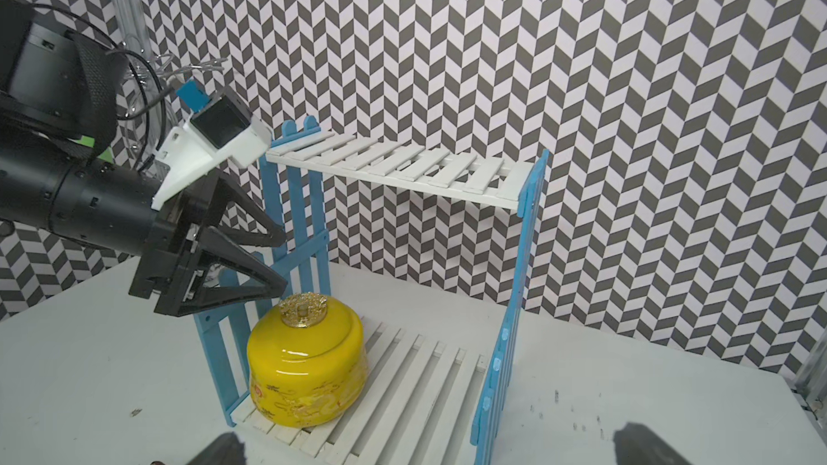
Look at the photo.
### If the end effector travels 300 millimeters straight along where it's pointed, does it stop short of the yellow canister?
No

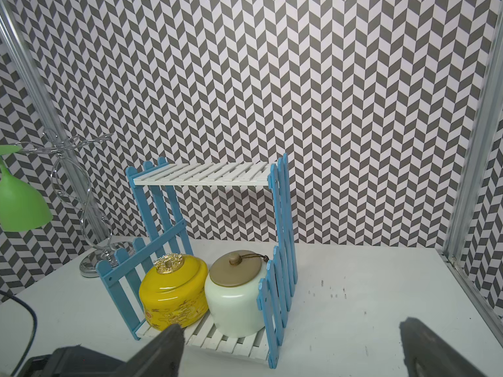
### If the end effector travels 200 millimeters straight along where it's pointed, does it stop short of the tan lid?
Yes

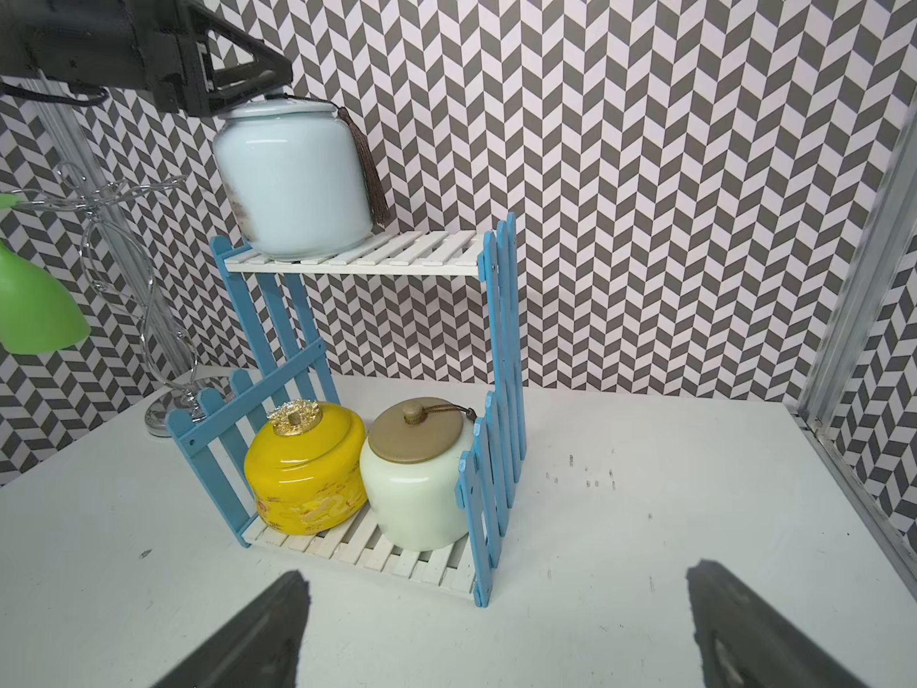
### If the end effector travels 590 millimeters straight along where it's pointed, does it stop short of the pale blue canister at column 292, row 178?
No

